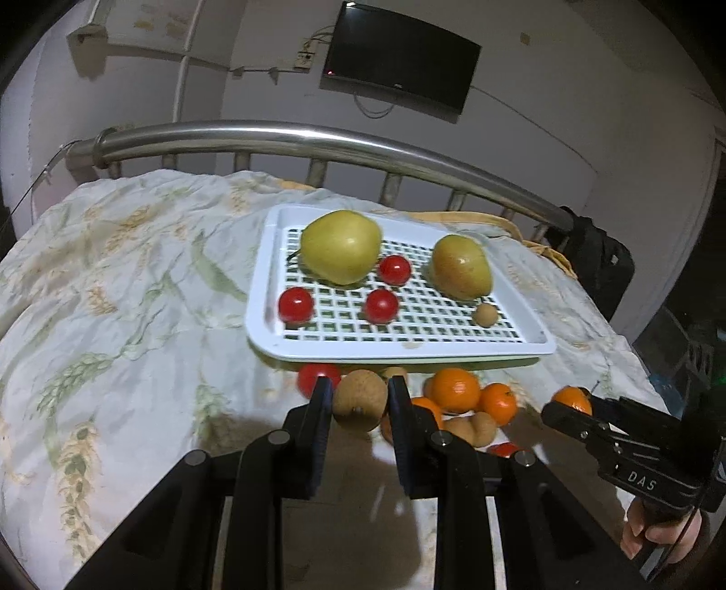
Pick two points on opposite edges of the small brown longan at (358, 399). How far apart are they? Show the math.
Real size ≈ 2.2 cm
Edge pixels: (334, 391), (385, 408)
Size in the image = √((385 − 334)² + (408 − 391)²) = 54 px
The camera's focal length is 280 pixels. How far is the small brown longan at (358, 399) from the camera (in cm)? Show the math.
Distance = focal length × real size ÷ size in the image = 280 × 2.2 ÷ 54 = 11.4 cm
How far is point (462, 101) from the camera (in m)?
1.08
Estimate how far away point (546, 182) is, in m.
1.47
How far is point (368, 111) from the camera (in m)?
1.17
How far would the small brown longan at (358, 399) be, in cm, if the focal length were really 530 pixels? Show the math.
Distance = focal length × real size ÷ size in the image = 530 × 2.2 ÷ 54 = 21.6 cm
